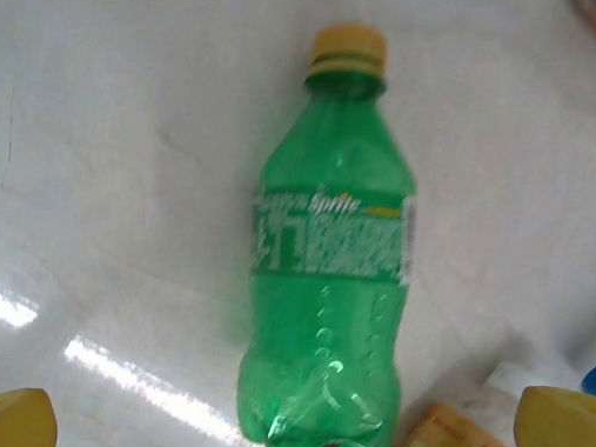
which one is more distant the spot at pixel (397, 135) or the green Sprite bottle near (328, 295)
The spot at pixel (397, 135) is the more distant one.
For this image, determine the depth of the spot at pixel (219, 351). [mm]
Roughly 206 millimeters from the viewpoint.
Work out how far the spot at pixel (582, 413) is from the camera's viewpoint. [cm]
It's 7.6 centimeters away.
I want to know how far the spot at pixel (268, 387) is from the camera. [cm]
Roughly 15.6 centimeters from the viewpoint.
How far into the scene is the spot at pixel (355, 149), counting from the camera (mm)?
I'd say 160 millimeters.
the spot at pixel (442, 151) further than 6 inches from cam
Yes
